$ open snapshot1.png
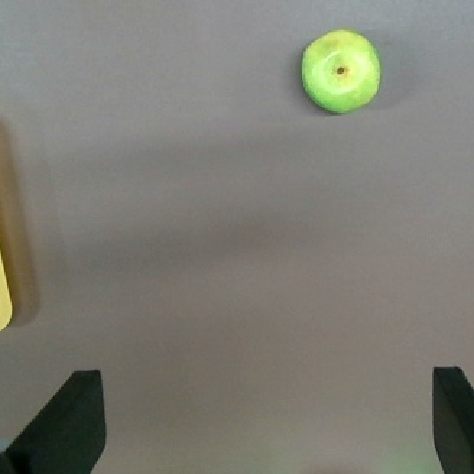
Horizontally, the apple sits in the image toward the right.
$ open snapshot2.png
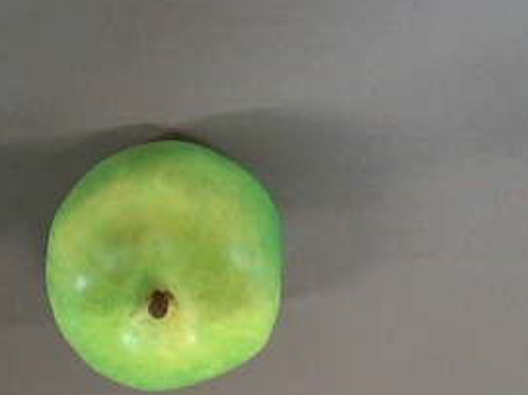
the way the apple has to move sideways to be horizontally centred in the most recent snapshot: right.
